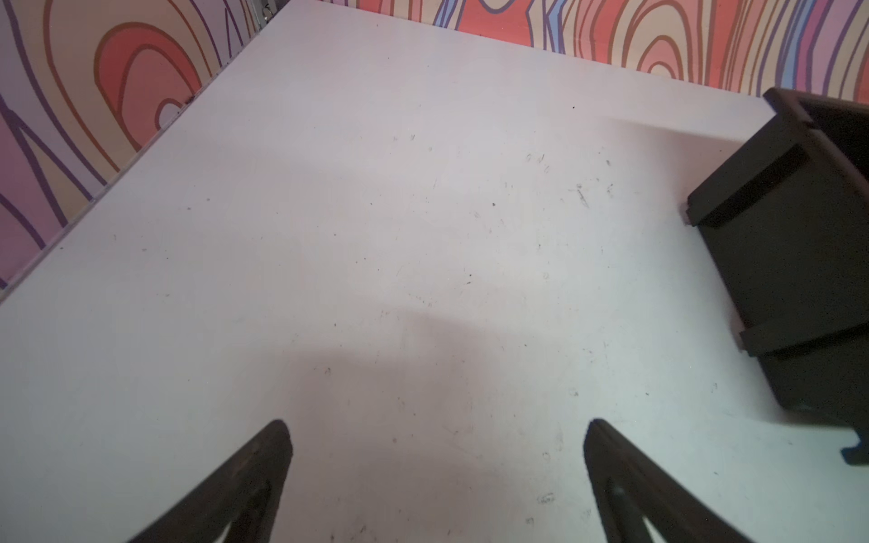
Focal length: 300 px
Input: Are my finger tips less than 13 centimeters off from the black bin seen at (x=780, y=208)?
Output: Nope
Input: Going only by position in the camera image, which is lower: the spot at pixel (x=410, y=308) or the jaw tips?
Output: The jaw tips
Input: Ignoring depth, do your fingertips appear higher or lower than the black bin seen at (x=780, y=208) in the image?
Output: Lower
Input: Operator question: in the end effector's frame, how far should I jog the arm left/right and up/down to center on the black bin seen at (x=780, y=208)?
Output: 20.1 centimeters right, 3.8 centimeters up
